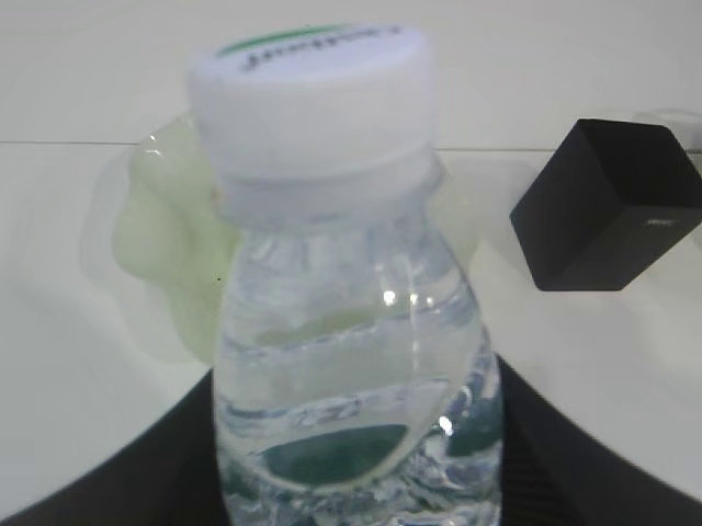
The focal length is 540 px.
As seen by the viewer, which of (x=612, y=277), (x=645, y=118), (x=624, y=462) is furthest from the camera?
(x=645, y=118)

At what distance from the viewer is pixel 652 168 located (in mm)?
347

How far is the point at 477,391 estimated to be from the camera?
10.5cm

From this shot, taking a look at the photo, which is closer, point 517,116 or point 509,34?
point 517,116

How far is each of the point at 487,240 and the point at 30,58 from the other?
1.280 feet

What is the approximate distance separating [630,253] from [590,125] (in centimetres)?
9.1

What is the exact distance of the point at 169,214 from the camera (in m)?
0.334

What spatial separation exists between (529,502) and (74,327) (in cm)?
30.1

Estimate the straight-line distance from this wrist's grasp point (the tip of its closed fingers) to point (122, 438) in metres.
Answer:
0.218

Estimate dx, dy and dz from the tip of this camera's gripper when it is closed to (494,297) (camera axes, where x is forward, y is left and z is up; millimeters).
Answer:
(270, -101, -6)

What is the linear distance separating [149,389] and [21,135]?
218 mm

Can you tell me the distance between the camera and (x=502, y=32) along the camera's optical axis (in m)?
0.608

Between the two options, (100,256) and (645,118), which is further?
(645,118)

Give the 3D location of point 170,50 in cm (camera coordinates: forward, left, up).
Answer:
(47.4, 15.8, 16.9)

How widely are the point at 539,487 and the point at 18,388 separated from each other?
0.980 ft

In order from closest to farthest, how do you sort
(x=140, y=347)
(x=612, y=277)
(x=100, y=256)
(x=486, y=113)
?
(x=140, y=347), (x=100, y=256), (x=612, y=277), (x=486, y=113)

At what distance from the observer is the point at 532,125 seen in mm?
519

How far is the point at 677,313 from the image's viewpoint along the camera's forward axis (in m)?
0.417

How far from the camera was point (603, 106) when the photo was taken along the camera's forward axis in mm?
562

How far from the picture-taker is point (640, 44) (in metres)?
0.657

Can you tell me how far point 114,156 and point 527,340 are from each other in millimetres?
322

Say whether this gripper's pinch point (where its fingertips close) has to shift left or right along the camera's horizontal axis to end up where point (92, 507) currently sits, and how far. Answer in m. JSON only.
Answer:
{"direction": "left", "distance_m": 0.033}

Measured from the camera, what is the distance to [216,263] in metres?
0.353

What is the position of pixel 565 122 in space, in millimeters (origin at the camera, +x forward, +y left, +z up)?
(534, -210, 121)

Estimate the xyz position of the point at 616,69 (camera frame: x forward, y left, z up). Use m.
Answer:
(0.611, -0.298, 0.197)

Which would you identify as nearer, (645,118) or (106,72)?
(106,72)

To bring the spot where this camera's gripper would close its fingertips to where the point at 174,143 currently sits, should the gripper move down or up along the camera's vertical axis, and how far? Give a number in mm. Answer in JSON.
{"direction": "up", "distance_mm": 97}
